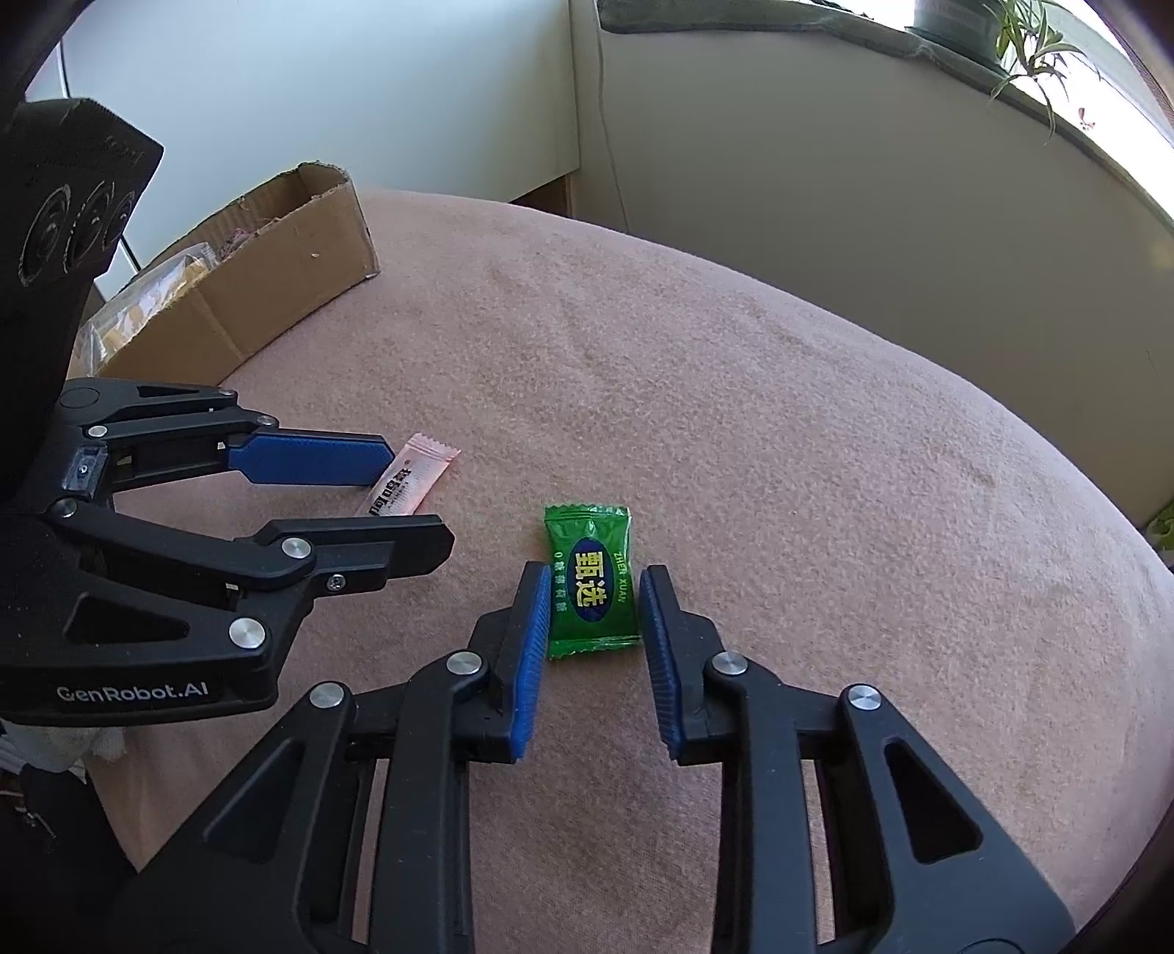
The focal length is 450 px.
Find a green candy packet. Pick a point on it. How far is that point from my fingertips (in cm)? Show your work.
Where the fingertips would meet: at (592, 588), depth ≈ 12.9 cm
Green candy packet: at (593, 614), depth ≈ 11.7 cm
Ahead = object depth - fingertip depth = 11.7 - 12.9 = -1.2 cm
Right of the fingertips ≈ 0.0 cm
Down from the fingertips ≈ 0.4 cm
Straight-line distance = sqrt(ahead^2 + right^2 + down^2) = sqrt((-1.2)^2 + 0.0^2 + 0.4^2) = 1.3 cm
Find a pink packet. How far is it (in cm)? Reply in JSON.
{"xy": [422, 461], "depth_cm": 15.1}
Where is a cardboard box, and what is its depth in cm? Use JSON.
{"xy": [312, 249], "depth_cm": 19.0}
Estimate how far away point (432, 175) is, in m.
0.435
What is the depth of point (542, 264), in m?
0.218
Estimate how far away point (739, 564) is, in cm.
12.7
